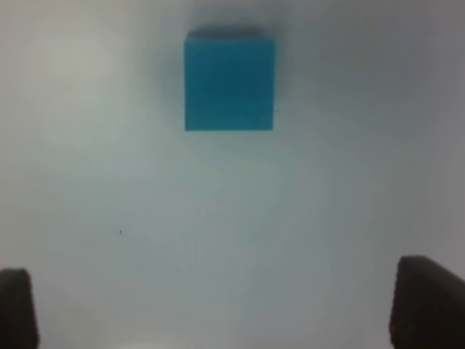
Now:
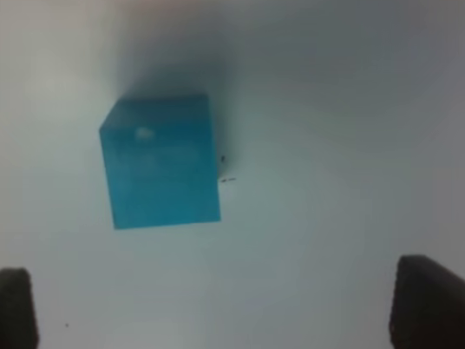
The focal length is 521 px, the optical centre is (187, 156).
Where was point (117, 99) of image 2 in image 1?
[187, 35]
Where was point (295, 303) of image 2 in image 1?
[317, 229]
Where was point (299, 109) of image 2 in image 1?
[339, 57]
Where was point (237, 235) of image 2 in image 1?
[274, 164]
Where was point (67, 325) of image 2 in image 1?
[119, 233]
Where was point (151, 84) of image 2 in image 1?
[217, 25]
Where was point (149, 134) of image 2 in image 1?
[222, 54]
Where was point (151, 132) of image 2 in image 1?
[224, 52]
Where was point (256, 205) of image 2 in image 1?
[293, 138]
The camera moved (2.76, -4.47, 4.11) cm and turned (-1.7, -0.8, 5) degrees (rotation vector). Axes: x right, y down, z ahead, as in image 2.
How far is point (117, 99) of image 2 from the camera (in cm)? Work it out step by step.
Same point in image 1: (187, 35)
Lens distortion: small
Without the rotation = (187, 35) rotated by (1.7, 0.8, -5) degrees = (183, 19)
Disparity in y = 19 - 99 = -80 px
Pixels from centre = 19 - 156 = -137 px
Depth = (focal length * move down - pixels from centre * move ahead) / disparity = (521 * (-4.47) - (-137) * 4.11) / (-80) = (-2328.87 - (-563.07)) / (-80) = -1765.8 / (-80) = 22.1 cm
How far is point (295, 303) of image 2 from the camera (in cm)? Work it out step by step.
Same point in image 1: (317, 229)
Lens distortion: small
Without the rotation = (317, 229) rotated by (1.7, 0.8, -5) degrees = (329, 202)
Disparity in y = 202 - 303 = -101 px
Pixels from centre = 202 - 156 = 46 px
Depth = (focal length * move down - pixels from centre * move ahead) / disparity = (521 * (-4.47) - 46 * 4.11) / (-101) = (-2328.87 - 189.06) / (-101) = -2517.93 / (-101) = 24.9 cm
